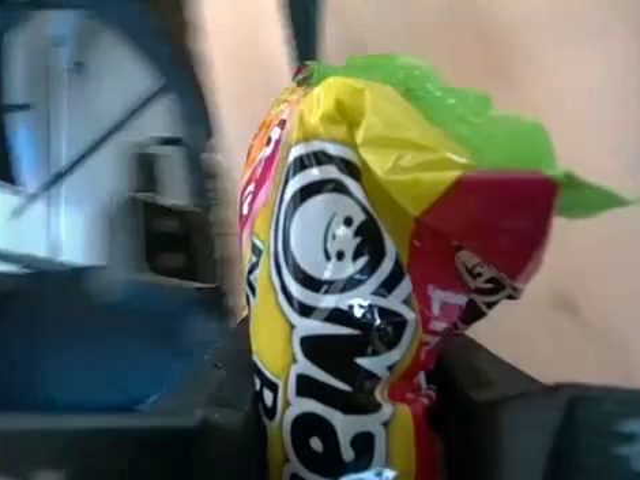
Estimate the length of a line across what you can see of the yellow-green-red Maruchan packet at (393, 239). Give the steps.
True size ≈ 6.0 cm
Edges: (265, 434), (487, 97)
Size in pixels = √((487 − 265)² + (434 − 97)²) = 404 px
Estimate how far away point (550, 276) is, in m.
0.14
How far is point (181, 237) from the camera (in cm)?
21.4
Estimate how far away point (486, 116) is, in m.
0.06
